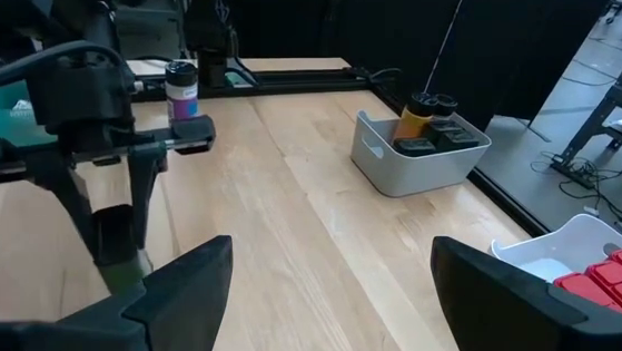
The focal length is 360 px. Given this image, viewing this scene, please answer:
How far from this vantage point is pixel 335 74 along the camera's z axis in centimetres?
86.3

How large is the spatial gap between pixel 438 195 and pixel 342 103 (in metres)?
0.31

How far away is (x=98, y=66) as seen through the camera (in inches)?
8.88

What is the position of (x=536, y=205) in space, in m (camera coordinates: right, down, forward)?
(1.309, 0.175, 2.116)

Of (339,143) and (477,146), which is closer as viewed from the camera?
(477,146)

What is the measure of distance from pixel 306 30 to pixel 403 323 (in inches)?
52.02

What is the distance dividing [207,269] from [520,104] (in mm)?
3226

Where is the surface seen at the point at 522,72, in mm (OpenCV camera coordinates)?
(1480, -716, 2582)

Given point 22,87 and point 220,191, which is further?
point 22,87

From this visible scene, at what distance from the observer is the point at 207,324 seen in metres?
0.08

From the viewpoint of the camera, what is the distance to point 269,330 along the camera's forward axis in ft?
1.18

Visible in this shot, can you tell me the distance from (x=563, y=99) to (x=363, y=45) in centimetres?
296.7

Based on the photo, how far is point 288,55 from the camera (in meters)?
1.56

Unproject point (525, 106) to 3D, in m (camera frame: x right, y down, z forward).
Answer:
(1.668, -0.535, 2.860)

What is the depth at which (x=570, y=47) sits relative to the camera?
2.58 metres

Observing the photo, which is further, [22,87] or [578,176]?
[578,176]

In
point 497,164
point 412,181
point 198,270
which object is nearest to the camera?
point 198,270

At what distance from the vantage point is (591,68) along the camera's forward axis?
3818mm

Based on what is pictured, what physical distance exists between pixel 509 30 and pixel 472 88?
0.977ft

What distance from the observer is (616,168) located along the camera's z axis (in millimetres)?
2620

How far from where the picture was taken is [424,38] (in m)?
1.58

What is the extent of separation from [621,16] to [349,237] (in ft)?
19.33

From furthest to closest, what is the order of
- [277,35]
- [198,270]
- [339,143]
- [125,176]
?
[277,35]
[339,143]
[125,176]
[198,270]
